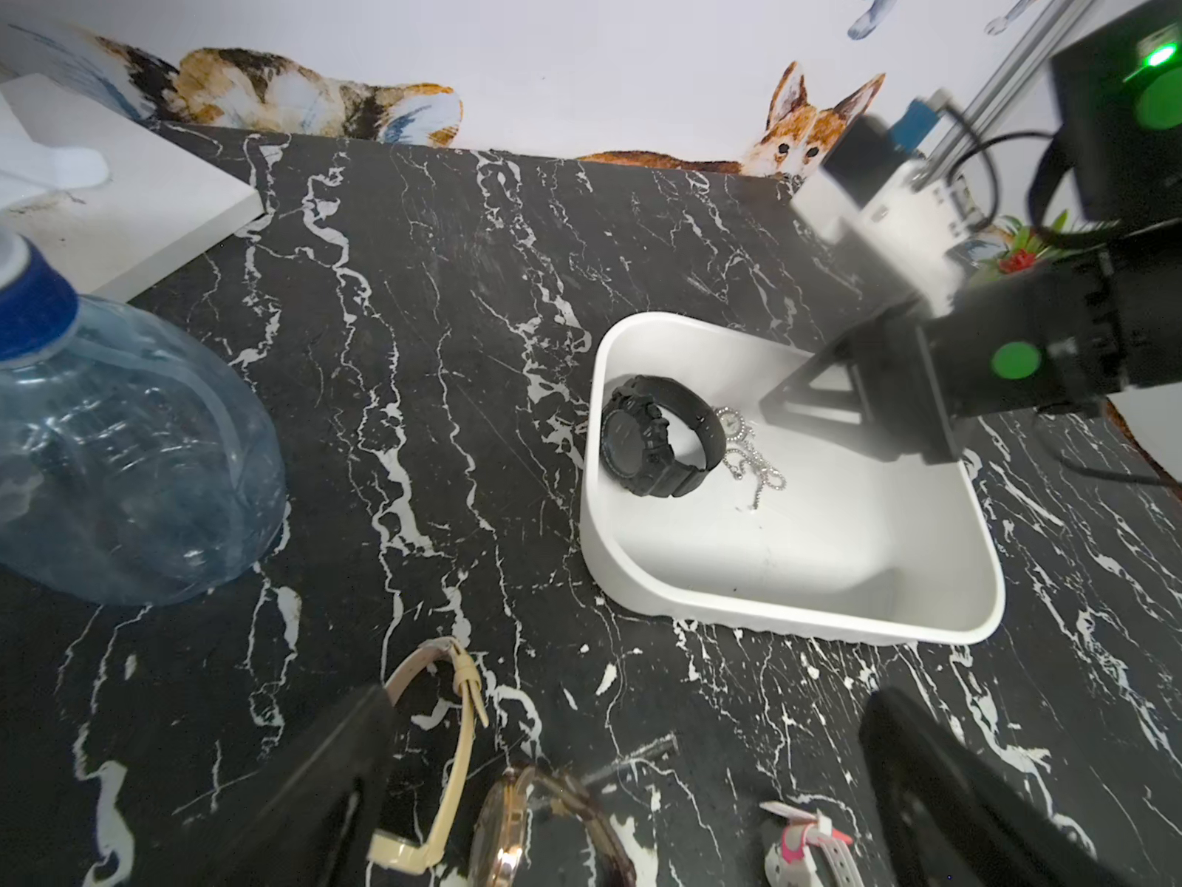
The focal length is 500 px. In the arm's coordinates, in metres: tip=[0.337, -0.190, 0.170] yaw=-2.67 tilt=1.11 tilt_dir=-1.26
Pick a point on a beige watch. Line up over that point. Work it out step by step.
Beige watch: pixel (397, 854)
Spot straight below the gripper: (521, 764)
Gap right in the image ≈ -0.043 m
Gap up in the image ≈ -0.026 m
Image right, in the arm's axes = (cos(yaw), sin(yaw)) = (cos(-2.67), sin(-2.67)) = (-0.891, -0.454)
Image up, in the arm's axes = (-sin(yaw), cos(yaw)) = (0.454, -0.891)
Move = gap right × image right + gap up × image up = -0.043 × (-0.891, -0.454) + (-0.026) × (0.454, -0.891) = (0.027, 0.043) m
Target = tip + move = (0.337, -0.190) + (0.027, 0.043) = (0.364, -0.147) m
Length of the move = √(0.027² + 0.043²) = 0.051 m
Already lined up (within 0.02 m)? 0.051 ≥ 0.02, so no
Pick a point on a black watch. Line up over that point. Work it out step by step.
Black watch: pixel (638, 457)
Spot straight below the gripper: (521, 764)
Gap right in the image ≈ 0.042 m
Gap up in the image ≈ 0.132 m
Image right, in the arm's axes = (cos(yaw), sin(yaw)) = (cos(-2.67), sin(-2.67)) = (-0.891, -0.454)
Image up, in the arm's axes = (-sin(yaw), cos(yaw)) = (0.454, -0.891)
Move = gap right × image right + gap up × image up = 0.042 × (-0.891, -0.454) + 0.132 × (0.454, -0.891) = (0.023, -0.137) m
Target = tip + move = (0.337, -0.190) + (0.023, -0.137) = (0.360, -0.327) m
Length of the move = √(0.023² + (-0.137)²) = 0.139 m
Already lined up (within 0.02 m)? 0.139 ≥ 0.02, so no
